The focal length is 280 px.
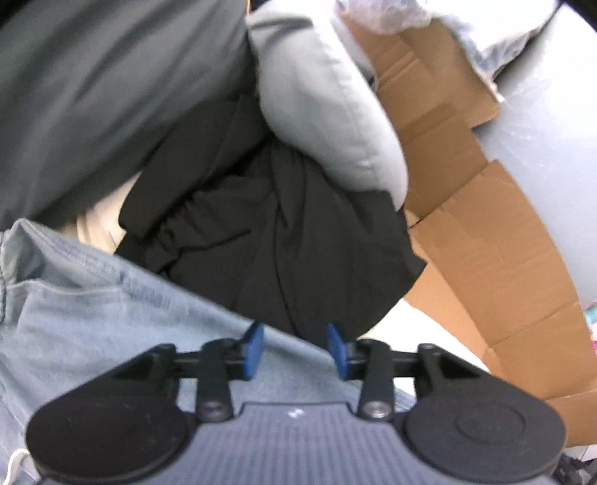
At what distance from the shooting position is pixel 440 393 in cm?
6.1

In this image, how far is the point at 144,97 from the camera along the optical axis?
0.588 feet

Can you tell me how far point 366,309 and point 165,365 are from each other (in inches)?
7.13

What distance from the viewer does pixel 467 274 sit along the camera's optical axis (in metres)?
0.45

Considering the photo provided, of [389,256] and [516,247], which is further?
[516,247]

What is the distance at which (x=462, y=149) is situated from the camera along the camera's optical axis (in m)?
0.37

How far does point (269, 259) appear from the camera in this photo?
213mm

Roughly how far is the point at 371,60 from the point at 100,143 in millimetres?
422

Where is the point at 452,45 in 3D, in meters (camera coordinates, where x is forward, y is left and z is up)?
(0.255, -0.212, 0.298)

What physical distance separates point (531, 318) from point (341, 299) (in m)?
0.42

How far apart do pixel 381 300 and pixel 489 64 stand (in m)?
0.38

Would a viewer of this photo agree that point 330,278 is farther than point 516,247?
No

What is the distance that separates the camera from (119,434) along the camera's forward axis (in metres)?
0.04

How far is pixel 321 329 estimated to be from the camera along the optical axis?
0.22 meters

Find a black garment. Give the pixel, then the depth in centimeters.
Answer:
(283, 238), 21.4 centimeters

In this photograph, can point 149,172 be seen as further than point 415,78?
No

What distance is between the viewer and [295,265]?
0.702 feet

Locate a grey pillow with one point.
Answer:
(328,111)

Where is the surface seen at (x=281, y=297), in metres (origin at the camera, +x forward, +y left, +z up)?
(0.210, 0.015, -0.030)
